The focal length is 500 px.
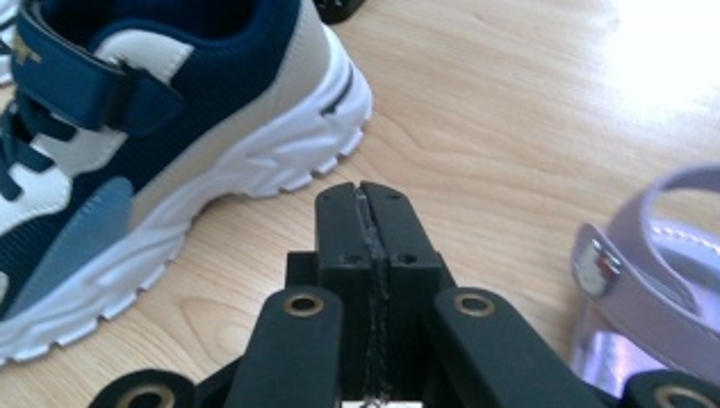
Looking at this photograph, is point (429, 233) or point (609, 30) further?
point (609, 30)

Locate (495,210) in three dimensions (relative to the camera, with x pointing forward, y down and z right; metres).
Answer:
(0.216, 0.003, 0.057)

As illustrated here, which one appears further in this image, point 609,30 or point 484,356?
point 609,30

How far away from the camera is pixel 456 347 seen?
6.6cm

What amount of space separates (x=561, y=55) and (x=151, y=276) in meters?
0.236

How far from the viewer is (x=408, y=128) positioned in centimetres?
24.7

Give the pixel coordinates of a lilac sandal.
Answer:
[689, 274]

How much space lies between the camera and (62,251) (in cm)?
16.3

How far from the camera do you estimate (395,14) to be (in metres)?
0.304

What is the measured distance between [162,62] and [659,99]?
23.2cm

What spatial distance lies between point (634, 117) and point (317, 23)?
0.158m

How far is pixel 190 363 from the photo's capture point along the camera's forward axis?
7.06 inches

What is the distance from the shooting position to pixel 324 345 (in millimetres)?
64

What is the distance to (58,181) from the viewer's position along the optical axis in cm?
15.7

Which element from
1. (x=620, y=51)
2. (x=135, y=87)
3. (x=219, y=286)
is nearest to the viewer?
(x=135, y=87)

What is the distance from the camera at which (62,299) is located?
0.172 metres

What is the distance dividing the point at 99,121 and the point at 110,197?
31 mm

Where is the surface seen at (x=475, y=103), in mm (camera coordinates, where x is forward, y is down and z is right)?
(256, -51, 57)
